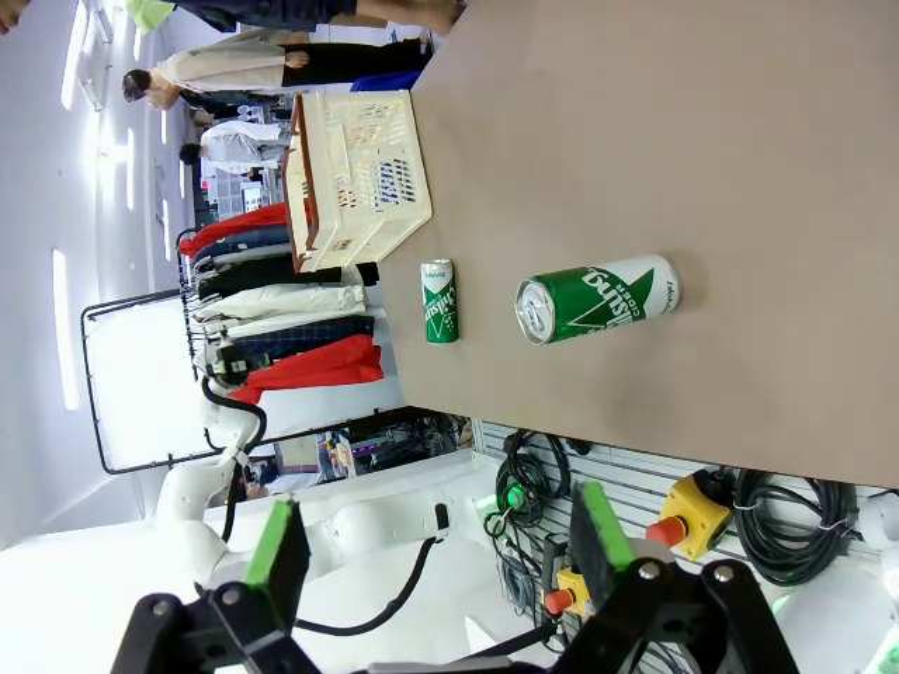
**Edge to edge, how wide is the can at (582, 301)? A rough figure will do.**
roughly 2 inches

**For the can at (582, 301) and the basket at (354, 169), whose distance to the camera is larger?**
the basket

